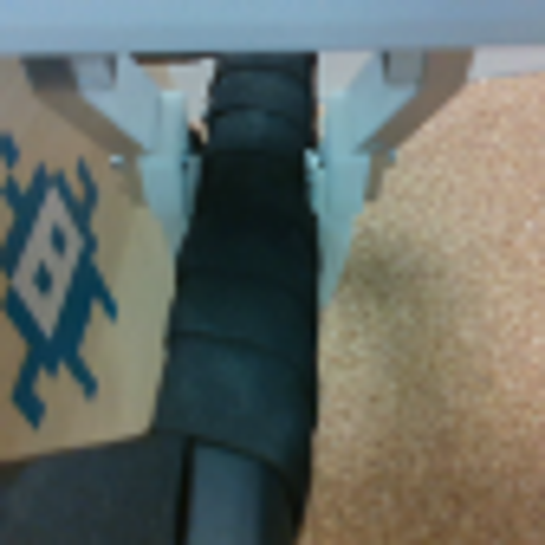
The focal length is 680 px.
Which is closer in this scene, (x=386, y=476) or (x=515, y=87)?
(x=386, y=476)

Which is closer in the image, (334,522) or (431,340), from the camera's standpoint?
(334,522)

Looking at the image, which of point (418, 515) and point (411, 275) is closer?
point (418, 515)

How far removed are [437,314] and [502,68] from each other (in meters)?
0.21

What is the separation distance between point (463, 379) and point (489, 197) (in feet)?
0.38

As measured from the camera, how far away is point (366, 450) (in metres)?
0.27

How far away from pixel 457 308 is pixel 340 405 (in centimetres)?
7.3

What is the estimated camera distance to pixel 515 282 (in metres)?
0.32

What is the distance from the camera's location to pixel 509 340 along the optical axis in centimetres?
29.7

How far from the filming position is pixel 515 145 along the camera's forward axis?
15.22 inches

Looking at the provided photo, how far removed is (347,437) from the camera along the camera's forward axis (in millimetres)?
278

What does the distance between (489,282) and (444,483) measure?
10.4 cm

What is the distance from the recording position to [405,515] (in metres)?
0.25

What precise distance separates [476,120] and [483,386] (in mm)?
190

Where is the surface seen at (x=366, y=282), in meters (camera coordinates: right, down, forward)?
(0.043, 0.004, 0.334)

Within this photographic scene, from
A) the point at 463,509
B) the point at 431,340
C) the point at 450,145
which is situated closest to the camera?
the point at 463,509

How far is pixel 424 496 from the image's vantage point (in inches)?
10.10

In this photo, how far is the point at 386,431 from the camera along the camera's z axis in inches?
10.92

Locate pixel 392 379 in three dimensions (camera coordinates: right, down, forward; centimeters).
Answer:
(4.9, 4.6, 29.4)

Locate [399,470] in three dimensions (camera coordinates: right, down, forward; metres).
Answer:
(0.046, 0.076, 0.265)

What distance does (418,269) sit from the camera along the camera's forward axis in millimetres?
335

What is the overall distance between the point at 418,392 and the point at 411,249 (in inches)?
3.35

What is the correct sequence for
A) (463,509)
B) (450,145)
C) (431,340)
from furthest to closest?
(450,145)
(431,340)
(463,509)
